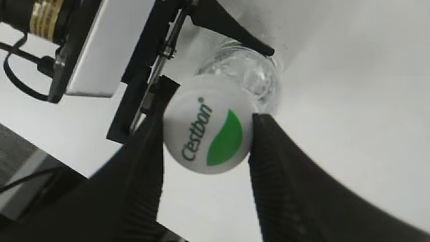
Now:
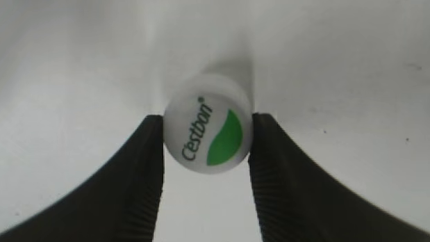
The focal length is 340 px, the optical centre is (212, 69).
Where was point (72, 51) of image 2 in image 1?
[361, 73]
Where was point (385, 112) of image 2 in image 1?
out of view
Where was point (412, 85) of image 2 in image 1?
out of view
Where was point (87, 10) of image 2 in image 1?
[376, 61]
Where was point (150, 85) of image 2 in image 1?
[385, 97]
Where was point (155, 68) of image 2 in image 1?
[390, 91]
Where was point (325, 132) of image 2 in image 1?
out of view
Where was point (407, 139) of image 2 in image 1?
out of view
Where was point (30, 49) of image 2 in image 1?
[345, 67]
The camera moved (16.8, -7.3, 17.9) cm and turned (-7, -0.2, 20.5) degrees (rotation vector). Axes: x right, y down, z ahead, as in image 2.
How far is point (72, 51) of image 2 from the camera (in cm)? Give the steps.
In image 1: (361, 73)
Lens distortion: small
Corrected for the turn = (361, 73) rotated by (7, 0.2, -20.5) degrees = (349, -22)
Disparity in x = 349 - 72 = 277 px
Pixels from centre = 349 - 212 = 137 px
Depth = (focal length * move right - pixels from centre * move ahead) / disparity = (340 * 16.8 - 137 * 17.9) / 277 = (5712 - 2452.3) / 277 = 3259.7 / 277 = 11.8 cm
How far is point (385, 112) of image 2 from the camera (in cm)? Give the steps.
In image 1: out of view, so can't triangulate
Estimated depth: about 11.9 cm
